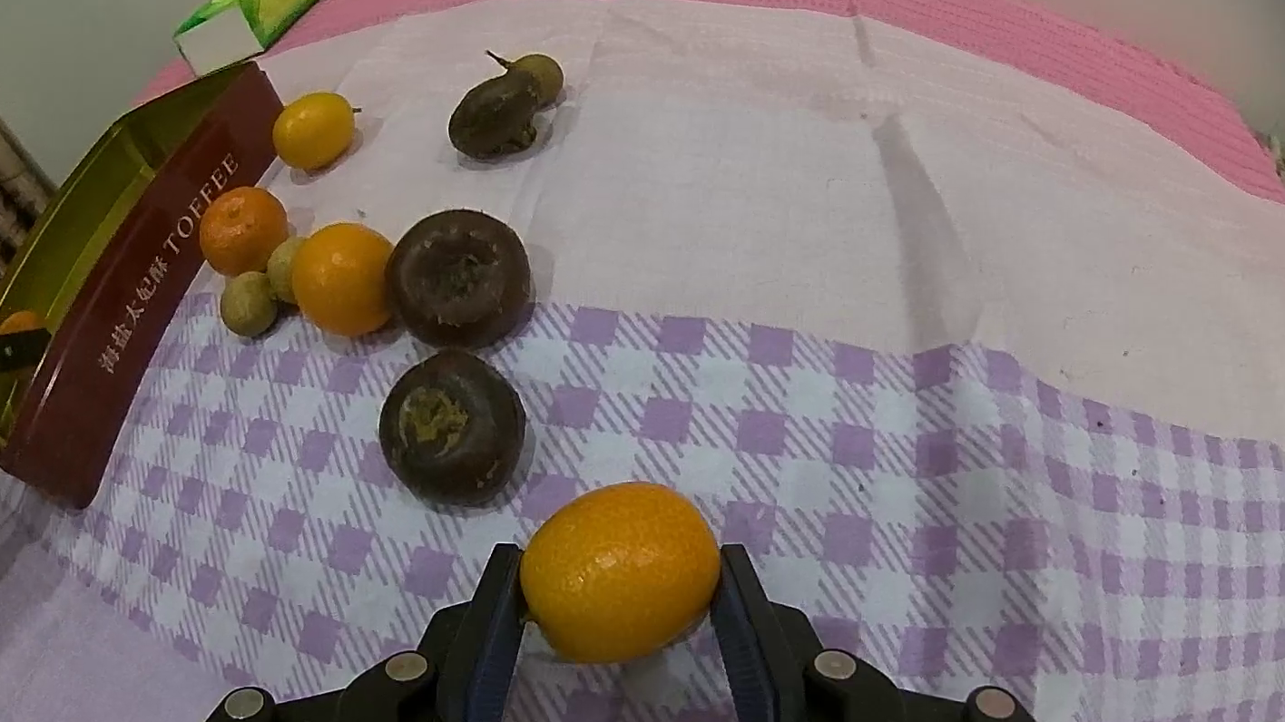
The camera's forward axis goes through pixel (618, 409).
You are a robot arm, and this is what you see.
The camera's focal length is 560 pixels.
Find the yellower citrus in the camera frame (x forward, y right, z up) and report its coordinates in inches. (5.6, -3.1, 1.5)
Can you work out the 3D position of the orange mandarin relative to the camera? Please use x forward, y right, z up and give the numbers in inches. (6.6, -5.5, 2.8)
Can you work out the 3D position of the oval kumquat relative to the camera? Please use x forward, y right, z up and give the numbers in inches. (3.5, 0.0, -1.0)
